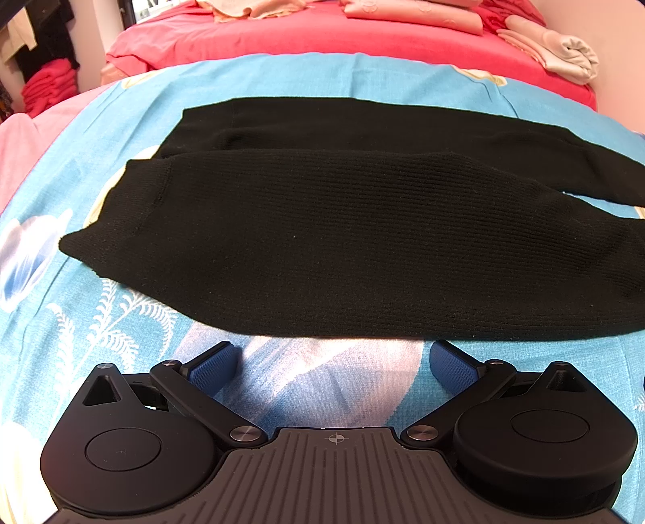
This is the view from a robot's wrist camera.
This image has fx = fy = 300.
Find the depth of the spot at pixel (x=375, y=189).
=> about 16.2cm
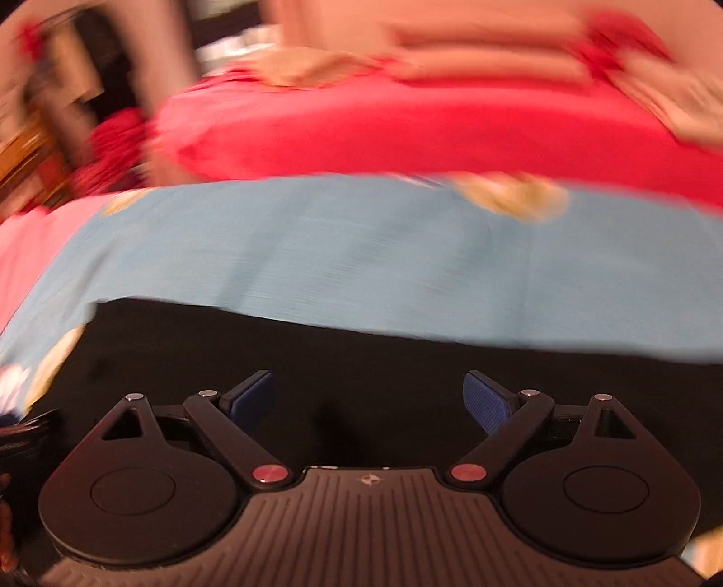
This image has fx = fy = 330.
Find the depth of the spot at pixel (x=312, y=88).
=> about 84.2cm
